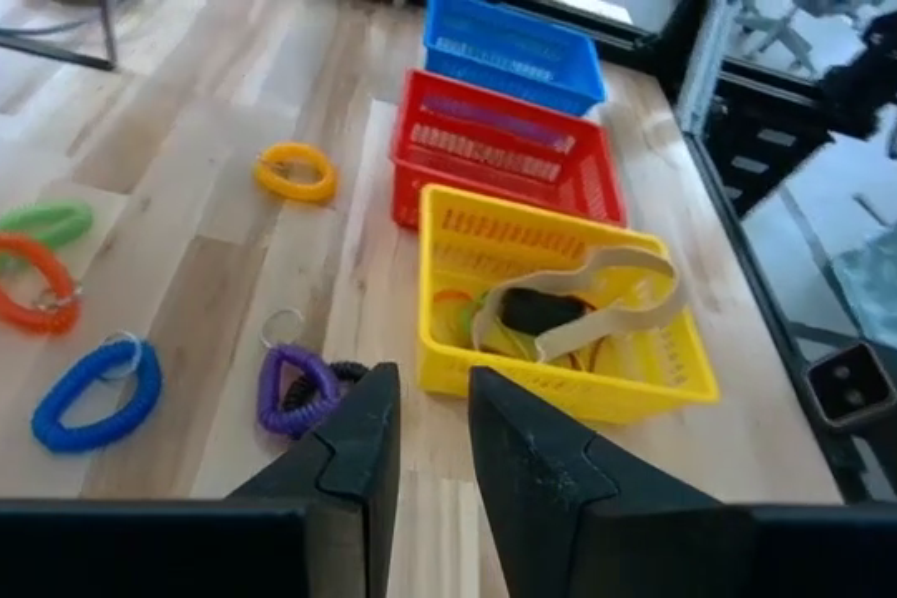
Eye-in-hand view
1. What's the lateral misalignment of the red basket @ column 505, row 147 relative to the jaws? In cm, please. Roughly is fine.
8 centimeters right.
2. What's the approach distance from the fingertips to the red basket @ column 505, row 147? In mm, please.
329 millimeters from the fingertips.
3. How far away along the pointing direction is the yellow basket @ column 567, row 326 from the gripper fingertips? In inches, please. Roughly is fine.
7 inches ahead.
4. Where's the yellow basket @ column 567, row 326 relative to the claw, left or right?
Easy: right.
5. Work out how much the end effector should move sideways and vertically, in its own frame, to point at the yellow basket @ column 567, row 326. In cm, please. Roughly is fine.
Shift 9 centimeters right and 6 centimeters down.
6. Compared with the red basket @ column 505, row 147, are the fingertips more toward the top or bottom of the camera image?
The fingertips are closer to the bottom edge than the red basket @ column 505, row 147.
